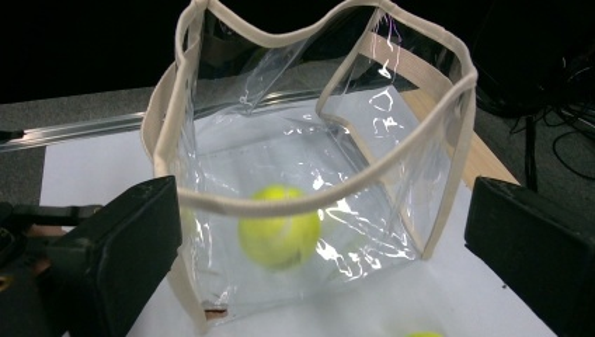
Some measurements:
**For this image, determine the depth of the point at (x=559, y=40). (in millimetres)**
About 1149 mm.

**Estimate the distance from the camera to the point at (x=549, y=273). (in millimetres)**
About 65 mm.

**The point at (x=263, y=54) — depth in millimetres?**
About 258 mm.

**Tell me which of the point at (x=490, y=190) and the point at (x=237, y=319) is more distant from the lens.**
The point at (x=237, y=319).

